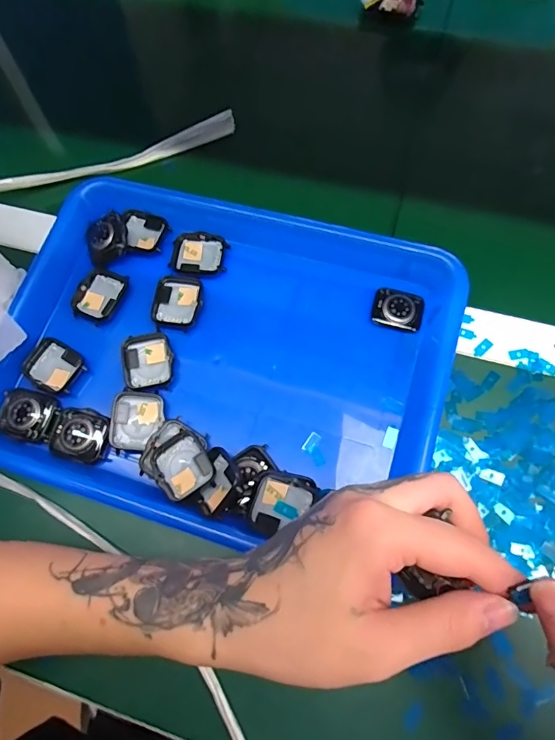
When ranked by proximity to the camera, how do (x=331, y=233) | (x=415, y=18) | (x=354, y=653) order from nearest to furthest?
1. (x=354, y=653)
2. (x=331, y=233)
3. (x=415, y=18)

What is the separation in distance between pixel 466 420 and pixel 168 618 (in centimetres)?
24.1

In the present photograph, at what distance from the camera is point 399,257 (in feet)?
1.129

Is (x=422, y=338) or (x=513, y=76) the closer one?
(x=422, y=338)

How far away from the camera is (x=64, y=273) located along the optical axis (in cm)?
36.2

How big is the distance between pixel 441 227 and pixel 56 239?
437 mm

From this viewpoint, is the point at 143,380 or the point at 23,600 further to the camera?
the point at 143,380

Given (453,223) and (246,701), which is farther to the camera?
(453,223)

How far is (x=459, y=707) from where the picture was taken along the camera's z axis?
261mm

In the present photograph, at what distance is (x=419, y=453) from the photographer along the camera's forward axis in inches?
11.40

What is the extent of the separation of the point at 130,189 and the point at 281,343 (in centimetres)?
19.5

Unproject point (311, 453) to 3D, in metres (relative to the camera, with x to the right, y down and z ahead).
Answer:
(0.024, 0.061, 0.314)

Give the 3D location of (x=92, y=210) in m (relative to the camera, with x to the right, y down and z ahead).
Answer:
(-0.159, -0.135, 0.370)

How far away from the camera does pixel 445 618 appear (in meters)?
0.168

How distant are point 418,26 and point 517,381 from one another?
0.394 meters

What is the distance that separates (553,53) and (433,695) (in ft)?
1.903

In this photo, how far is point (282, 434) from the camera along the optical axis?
0.321m

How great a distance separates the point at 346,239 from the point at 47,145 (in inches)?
30.17

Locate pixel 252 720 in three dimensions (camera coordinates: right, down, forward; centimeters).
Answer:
(-1.6, 22.1, 26.1)

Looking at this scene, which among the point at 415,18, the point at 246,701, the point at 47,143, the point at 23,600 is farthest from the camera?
the point at 47,143

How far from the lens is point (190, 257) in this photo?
14.50 inches

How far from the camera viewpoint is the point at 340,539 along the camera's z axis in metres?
0.170

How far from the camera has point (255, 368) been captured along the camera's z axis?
0.341 m
